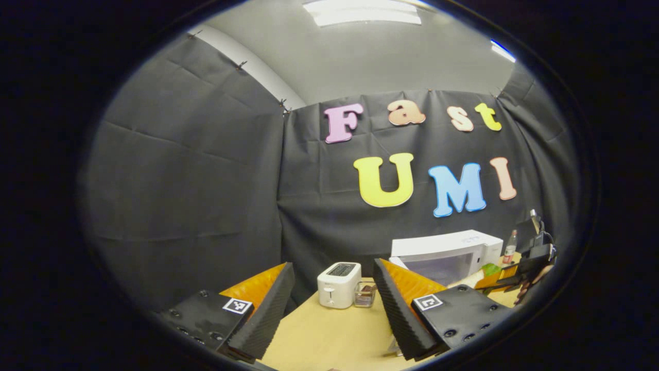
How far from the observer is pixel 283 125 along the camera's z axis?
124.5 centimetres

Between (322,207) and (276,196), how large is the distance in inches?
12.62

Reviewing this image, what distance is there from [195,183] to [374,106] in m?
1.27

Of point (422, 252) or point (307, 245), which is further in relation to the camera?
point (307, 245)

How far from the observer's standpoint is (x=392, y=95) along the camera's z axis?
1051mm

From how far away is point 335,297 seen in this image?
492 mm

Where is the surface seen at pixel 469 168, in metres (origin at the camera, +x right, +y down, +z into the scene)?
(0.871, -0.138, 0.747)

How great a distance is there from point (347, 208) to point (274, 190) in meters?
0.48

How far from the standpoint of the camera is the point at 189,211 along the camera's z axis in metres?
0.49

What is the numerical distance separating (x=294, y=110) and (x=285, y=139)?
0.40 meters

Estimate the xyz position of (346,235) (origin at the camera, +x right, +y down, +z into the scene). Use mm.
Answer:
(91, 308, 893)

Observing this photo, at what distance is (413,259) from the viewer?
450mm

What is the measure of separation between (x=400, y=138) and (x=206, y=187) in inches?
44.84

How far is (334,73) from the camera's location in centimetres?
200.5

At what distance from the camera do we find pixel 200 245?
0.48m

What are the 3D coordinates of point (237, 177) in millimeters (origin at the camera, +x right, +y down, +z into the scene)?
(-485, -61, 765)

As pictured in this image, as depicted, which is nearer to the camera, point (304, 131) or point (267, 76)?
point (304, 131)

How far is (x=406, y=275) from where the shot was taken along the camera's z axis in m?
0.10

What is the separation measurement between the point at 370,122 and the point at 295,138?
1.887ft

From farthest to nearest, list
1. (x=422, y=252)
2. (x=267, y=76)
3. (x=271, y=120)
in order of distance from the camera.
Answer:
1. (x=267, y=76)
2. (x=271, y=120)
3. (x=422, y=252)

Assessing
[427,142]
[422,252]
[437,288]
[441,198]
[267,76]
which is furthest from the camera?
[267,76]

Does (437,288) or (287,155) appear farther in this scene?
(287,155)

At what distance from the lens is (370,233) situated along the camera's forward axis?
86.1cm
